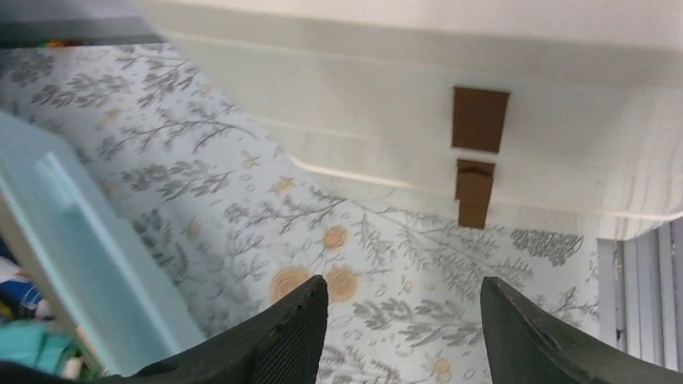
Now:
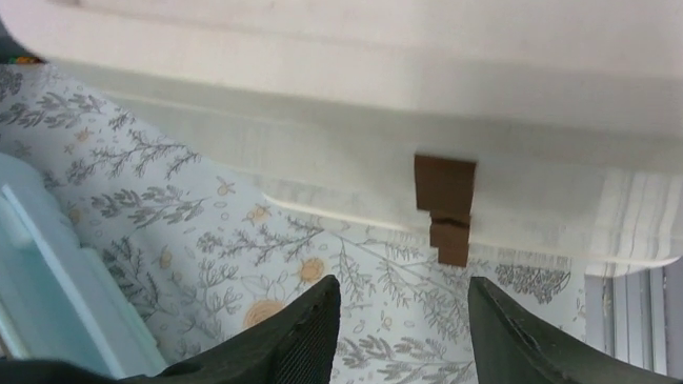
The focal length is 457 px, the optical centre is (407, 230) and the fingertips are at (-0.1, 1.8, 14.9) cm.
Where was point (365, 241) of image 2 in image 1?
[386, 209]
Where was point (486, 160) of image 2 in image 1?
[519, 89]
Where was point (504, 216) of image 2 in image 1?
[528, 163]
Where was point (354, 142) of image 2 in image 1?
[398, 76]
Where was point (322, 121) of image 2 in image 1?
[364, 51]
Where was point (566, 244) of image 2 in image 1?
[583, 197]
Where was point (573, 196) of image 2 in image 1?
[595, 132]
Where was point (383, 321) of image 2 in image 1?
[404, 285]
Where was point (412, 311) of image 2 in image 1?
[431, 275]
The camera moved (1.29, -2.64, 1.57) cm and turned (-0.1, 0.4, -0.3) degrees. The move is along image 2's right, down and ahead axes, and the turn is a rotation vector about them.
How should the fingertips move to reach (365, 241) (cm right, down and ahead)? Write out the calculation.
Match in image 1: (386, 209)
Lens distortion: small
Corrected for the turn = (386, 209) rotated by (0.1, -0.4, 0.3) degrees = (383, 208)
Parallax in y = 208 − 241 = -33 px
Pixels from centre = 208 − 230 = -22 px
Depth = (focal length × move down − pixels from centre × move ahead) / parallax = (457 × (-2.64) − (-22) × 1.57) / (-33) = (-1206.48 − (-34.54)) / (-33) = -1171.94 / (-33) = 35.5 cm
Right of the camera = (x − centre x) × depth / focal length = (365 − 407) × 35.5 / 457 = -3.3 cm
Down from the camera = (y − centre y) × depth / focal length = (241 − 230) × 35.5 / 457 = 0.9 cm
From the fingertips = (right, down, depth) − fingertips = (-3.3, 0.9, 35.5) − (-0.1, 1.8, 14.9) = (-3.2, -0.9, 20.6) cm
Between the fingers? no
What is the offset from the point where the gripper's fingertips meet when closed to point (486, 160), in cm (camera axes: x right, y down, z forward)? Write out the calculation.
Match in image 1: (519, 89)
Lens distortion: small
Corrected for the turn = (519, 89) rotated by (0.1, -0.4, 0.3) degrees = (516, 89)
Parallax in y = 89 − 160 = -71 px
Pixels from centre = 89 − 230 = -141 px
Depth = (focal length × move down − pixels from centre × move ahead) / parallax = (457 × (-2.64) − (-141) × 1.57) / (-71) = (-1206.48 − (-221.37)) / (-71) = -985.11 / (-71) = 13.9 cm
Right of the camera = (x − centre x) × depth / focal length = (486 − 407) × 13.9 / 457 = 2.4 cm
Down from the camera = (y − centre y) × depth / focal length = (160 − 230) × 13.9 / 457 = -2.1 cm
From the fingertips = (right, down, depth) − fingertips = (2.4, -2.1, 13.9) − (-0.1, 1.8, 14.9) = (2.5, -3.9, -1.0) cm
Between the fingers? no
